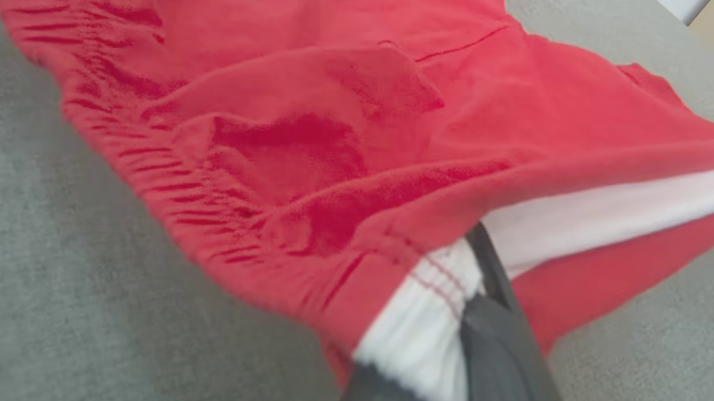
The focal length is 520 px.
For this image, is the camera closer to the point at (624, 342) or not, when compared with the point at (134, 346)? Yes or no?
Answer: No
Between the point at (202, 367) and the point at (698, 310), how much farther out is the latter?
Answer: ~104 mm
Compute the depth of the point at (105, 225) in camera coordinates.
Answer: ~154 mm
